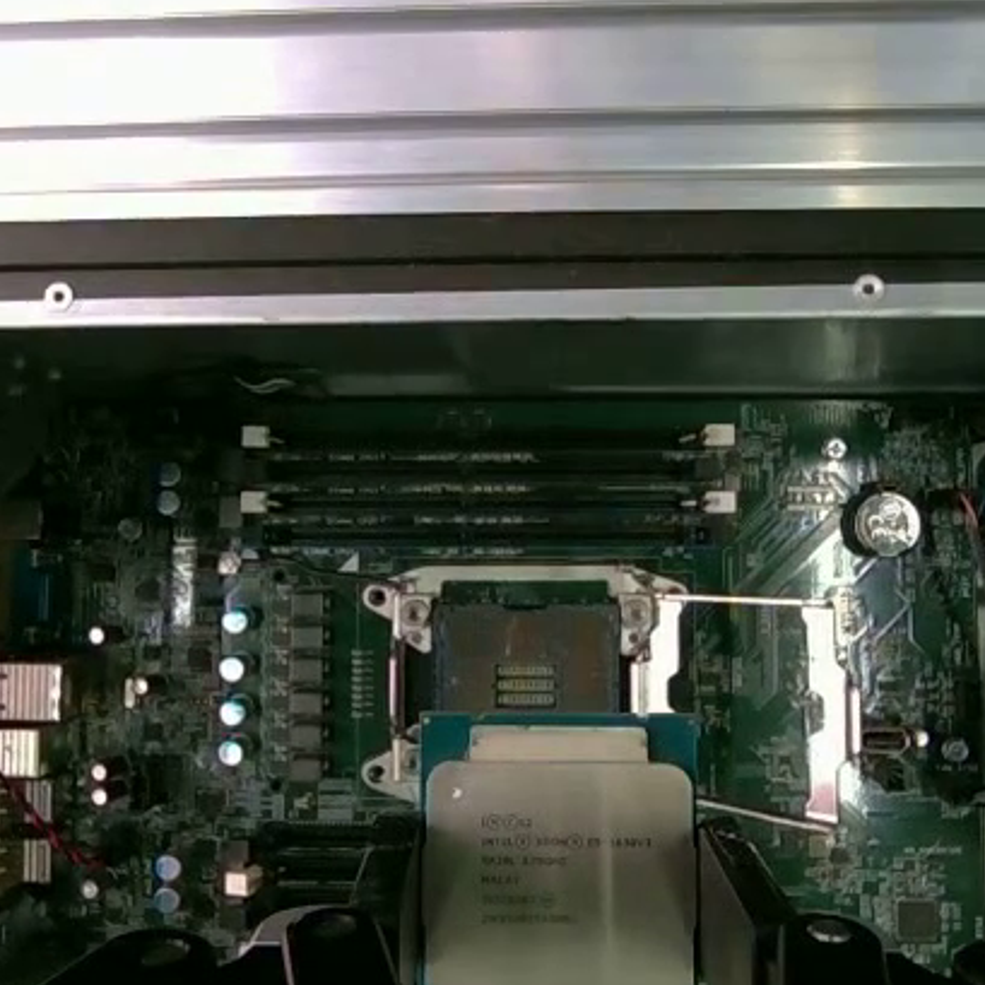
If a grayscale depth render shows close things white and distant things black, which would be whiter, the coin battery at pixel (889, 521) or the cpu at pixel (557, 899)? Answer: the cpu
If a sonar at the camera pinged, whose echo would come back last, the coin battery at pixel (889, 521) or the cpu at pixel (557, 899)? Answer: the coin battery
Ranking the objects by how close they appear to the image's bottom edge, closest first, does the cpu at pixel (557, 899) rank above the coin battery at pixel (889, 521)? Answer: yes
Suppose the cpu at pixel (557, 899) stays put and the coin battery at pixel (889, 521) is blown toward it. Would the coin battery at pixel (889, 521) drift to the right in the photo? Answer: no
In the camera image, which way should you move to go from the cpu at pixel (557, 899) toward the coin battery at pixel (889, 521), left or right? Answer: right
